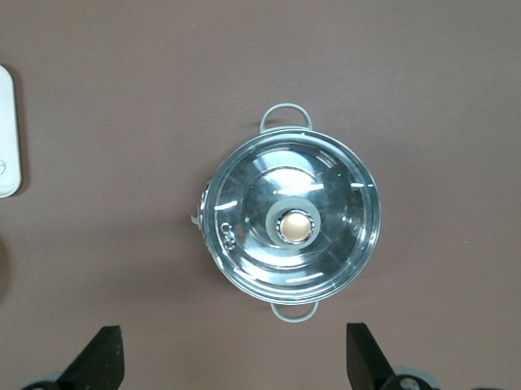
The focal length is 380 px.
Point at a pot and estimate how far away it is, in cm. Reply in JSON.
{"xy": [292, 225], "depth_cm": 46.5}
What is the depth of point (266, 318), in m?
0.663
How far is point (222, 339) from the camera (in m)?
0.665
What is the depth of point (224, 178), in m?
0.541
